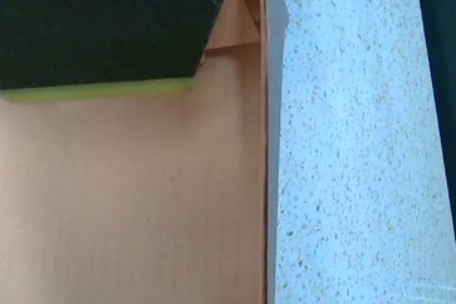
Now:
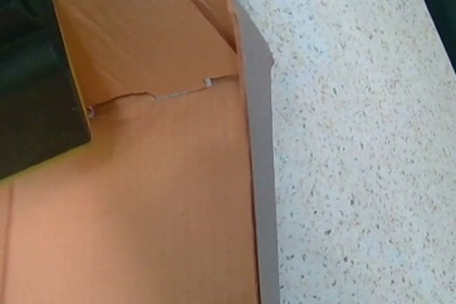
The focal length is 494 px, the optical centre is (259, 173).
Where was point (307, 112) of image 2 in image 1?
[295, 109]
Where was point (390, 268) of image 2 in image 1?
[338, 279]
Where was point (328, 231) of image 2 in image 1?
[290, 233]
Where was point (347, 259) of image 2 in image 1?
[301, 263]
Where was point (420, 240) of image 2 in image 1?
[370, 257]
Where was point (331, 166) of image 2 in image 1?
[305, 168]
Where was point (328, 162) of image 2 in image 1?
[304, 164]
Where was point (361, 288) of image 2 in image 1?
[308, 294]
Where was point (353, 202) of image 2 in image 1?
[319, 209]
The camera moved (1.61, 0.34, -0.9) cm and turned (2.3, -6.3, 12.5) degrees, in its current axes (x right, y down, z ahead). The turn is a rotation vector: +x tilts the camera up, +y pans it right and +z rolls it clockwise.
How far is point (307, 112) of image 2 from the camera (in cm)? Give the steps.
Same point in image 1: (295, 109)
Lens distortion: small
With the camera's turn undone = (295, 109) rotated by (-2.3, 6.3, -12.5) degrees = (337, 116)
Shift in x = 337 - 307 = 30 px
Pixels from centre = 337 - 259 = 78 px
Depth = (focal length × move right - pixels from centre × move ahead) / shift = (494 × 1.61 - 78 × (-0.9)) / 30 = (795.34 - (-70.2)) / 30 = 865.54 / 30 = 28.9 cm
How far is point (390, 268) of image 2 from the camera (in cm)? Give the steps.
Same point in image 1: (338, 279)
Lens distortion: small
With the camera's turn undone = (338, 279) rotated by (-2.3, 6.3, -12.5) degrees = (420, 276)
Shift in x = 420 - 390 = 30 px
Pixels from centre = 420 - 259 = 161 px
Depth = (focal length × move right - pixels from centre × move ahead) / shift = (494 × 1.61 - 161 × (-0.9)) / 30 = (795.34 - (-144.9)) / 30 = 940.24 / 30 = 31.3 cm
